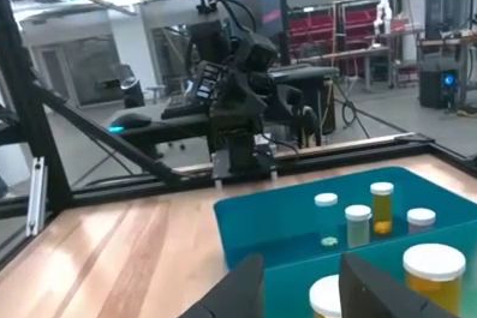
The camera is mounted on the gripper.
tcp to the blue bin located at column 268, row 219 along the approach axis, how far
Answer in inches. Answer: 14 in
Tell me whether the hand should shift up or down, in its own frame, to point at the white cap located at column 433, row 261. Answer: down
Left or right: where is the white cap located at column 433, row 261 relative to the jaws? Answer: right
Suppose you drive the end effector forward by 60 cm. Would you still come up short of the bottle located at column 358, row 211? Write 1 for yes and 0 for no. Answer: 0
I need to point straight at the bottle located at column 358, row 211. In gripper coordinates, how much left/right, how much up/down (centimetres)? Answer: 9 cm to the right; 10 cm down
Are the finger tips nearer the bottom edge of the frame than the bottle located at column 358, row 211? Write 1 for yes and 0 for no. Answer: 1
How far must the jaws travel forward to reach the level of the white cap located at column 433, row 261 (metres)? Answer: 0.17 m
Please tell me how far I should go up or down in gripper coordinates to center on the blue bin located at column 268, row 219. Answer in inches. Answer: 6 in down
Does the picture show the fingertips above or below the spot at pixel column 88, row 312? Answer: above
